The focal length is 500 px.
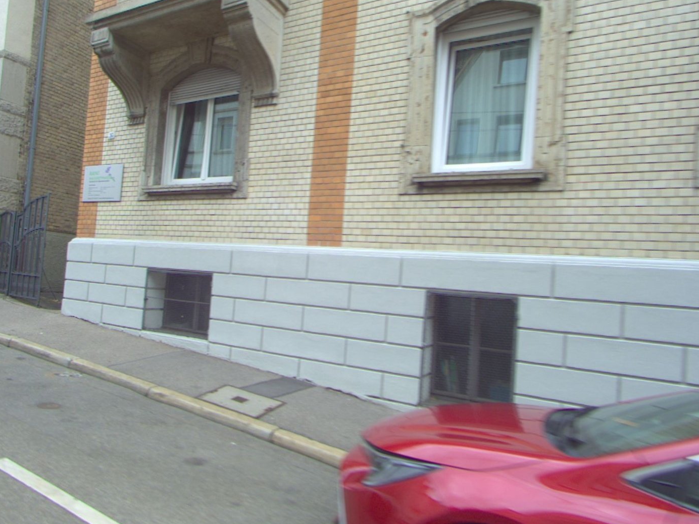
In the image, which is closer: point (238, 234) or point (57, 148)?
point (238, 234)

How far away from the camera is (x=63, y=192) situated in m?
11.1

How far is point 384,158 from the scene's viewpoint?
19.5 ft

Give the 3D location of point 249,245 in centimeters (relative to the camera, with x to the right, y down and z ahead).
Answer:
(-137, -21, 670)

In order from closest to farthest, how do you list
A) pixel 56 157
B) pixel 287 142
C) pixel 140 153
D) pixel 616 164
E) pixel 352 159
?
pixel 616 164
pixel 352 159
pixel 287 142
pixel 140 153
pixel 56 157

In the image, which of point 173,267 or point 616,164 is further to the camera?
point 173,267

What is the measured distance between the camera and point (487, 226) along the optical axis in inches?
214

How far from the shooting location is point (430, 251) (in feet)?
18.5

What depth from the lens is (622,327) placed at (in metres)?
4.78

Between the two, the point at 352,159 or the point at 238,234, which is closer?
the point at 352,159

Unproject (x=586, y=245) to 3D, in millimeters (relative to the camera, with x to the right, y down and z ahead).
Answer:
(2247, -151, 5040)

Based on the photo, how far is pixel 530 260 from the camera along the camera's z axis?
5169mm

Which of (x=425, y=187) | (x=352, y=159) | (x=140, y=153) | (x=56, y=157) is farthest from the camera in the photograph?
(x=56, y=157)

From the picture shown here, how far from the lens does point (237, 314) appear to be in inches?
260

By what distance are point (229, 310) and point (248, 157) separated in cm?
206

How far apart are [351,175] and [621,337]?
3.24 metres

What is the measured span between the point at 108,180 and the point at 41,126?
163 inches

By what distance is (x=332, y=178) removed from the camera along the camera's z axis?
622 cm

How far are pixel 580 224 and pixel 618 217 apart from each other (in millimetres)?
312

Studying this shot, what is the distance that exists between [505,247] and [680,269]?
4.77ft

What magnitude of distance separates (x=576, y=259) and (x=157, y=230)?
18.8ft

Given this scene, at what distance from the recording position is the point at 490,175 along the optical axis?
5.34 meters

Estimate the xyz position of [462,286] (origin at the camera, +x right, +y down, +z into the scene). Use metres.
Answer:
(1.17, 0.25, 5.38)
